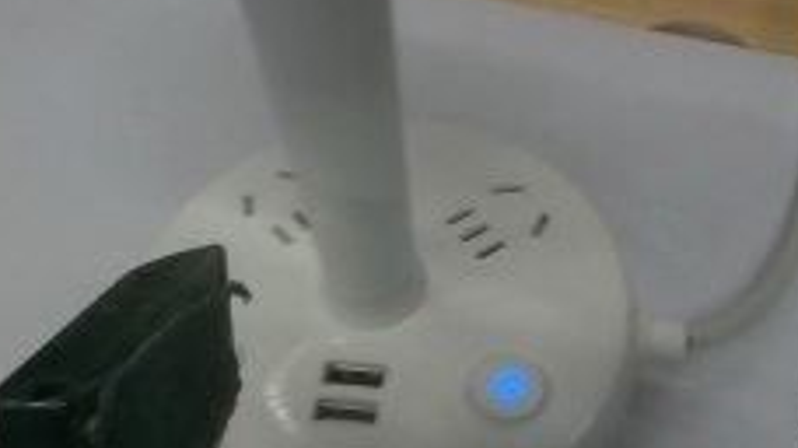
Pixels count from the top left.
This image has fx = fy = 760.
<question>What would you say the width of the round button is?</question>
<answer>approx. 0.016m</answer>
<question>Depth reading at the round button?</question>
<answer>approx. 0.156m</answer>
